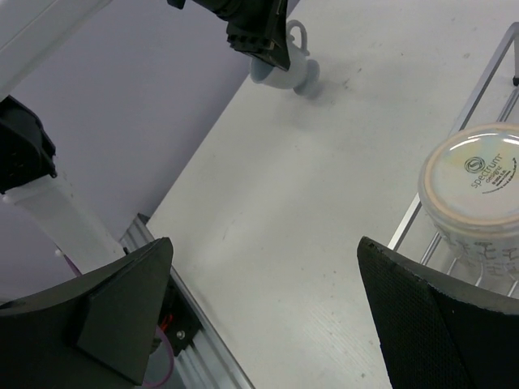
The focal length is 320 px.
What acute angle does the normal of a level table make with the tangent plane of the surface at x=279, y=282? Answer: 90 deg.
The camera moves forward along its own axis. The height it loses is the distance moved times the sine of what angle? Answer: 42 deg.
